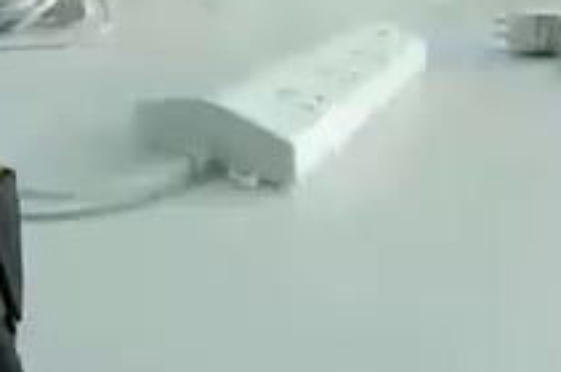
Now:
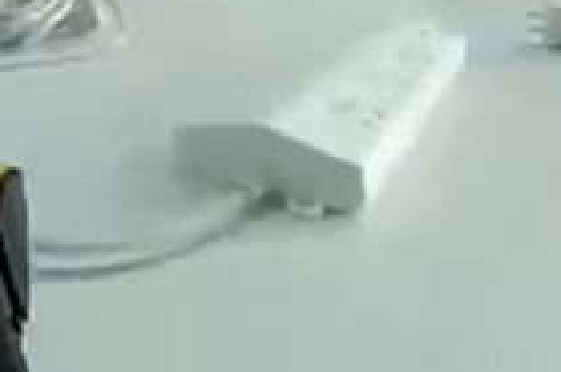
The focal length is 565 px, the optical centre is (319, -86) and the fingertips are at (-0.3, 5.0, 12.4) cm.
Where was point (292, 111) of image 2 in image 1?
[241, 92]
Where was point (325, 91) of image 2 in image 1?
[276, 78]
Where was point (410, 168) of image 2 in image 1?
[356, 154]
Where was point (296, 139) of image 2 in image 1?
[241, 116]
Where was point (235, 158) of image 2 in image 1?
[188, 132]
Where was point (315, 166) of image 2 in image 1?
[255, 141]
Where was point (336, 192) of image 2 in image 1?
[271, 166]
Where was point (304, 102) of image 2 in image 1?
[254, 86]
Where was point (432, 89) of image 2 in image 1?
[382, 83]
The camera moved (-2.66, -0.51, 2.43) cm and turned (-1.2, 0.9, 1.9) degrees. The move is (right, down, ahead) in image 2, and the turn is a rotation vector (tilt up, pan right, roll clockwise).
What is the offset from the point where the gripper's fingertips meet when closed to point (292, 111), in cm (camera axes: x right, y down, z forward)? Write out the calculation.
In image 1: (241, 92)
Lens distortion: small
Corrected for the turn = (241, 92) rotated by (1.2, -0.9, -1.9) degrees = (238, 82)
Disparity in x = 238 − 292 = -54 px
Pixels from centre = 238 − 319 = -81 px
Depth = (focal length × move right − pixels from centre × move ahead) / disparity = (565 × (-2.66) − (-81) × 2.43) / (-54) = (-1502.9 − (-196.83)) / (-54) = -1306.07 / (-54) = 24.2 cm
Right of the camera ≈ -1.2 cm
Down from the camera ≈ 8.8 cm
Offset = (right, down, depth) − fingertips = (-1.2, 8.8, 24.2) − (-0.3, 5.0, 12.4) = (-0.9, 3.8, 11.8) cm
Would closing now pinch that exact spot? no
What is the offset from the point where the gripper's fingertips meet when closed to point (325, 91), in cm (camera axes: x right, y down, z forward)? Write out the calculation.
In image 1: (276, 78)
Lens distortion: small
Corrected for the turn = (276, 78) rotated by (1.2, -0.9, -1.9) degrees = (273, 67)
Disparity in x = 273 − 325 = -52 px
Pixels from centre = 273 − 319 = -46 px
Depth = (focal length × move right − pixels from centre × move ahead) / disparity = (565 × (-2.66) − (-46) × 2.43) / (-52) = (-1502.9 − (-111.78)) / (-52) = -1391.12 / (-52) = 26.8 cm
Right of the camera ≈ 0.3 cm
Down from the camera ≈ 8.7 cm
Offset = (right, down, depth) − fingertips = (0.3, 8.7, 26.8) − (-0.3, 5.0, 12.4) = (0.6, 3.7, 14.4) cm
Would closing now pinch that exact spot? no
